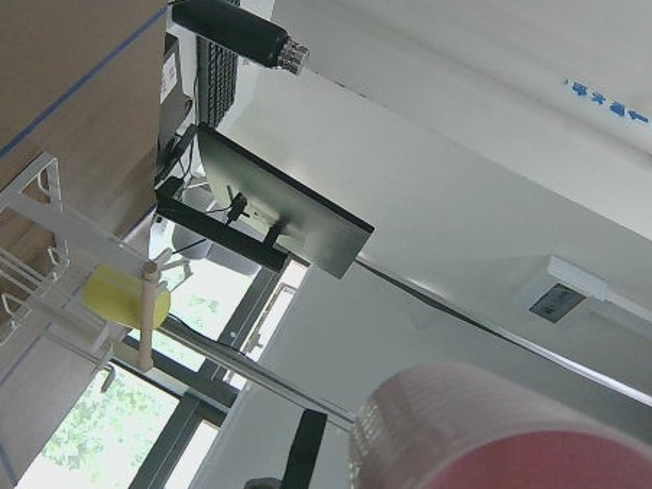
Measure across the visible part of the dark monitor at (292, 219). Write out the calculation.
True span ~ 31.3 cm
Edges: (202, 164), (354, 257)
Apparent span = sqrt((354 - 202)**2 + (257 - 164)**2) = 178 px
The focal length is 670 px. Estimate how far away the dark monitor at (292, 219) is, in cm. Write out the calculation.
Distance from the camera = focal length * true span / apparent span = 670 * 31.3 / 178 = 117.8 cm
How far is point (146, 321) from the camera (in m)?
0.71
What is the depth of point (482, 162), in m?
2.40
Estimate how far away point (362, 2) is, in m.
2.56
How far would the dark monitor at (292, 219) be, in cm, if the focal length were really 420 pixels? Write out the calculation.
Distance from the camera = focal length * true span / apparent span = 420 * 31.3 / 178 = 73.9 cm
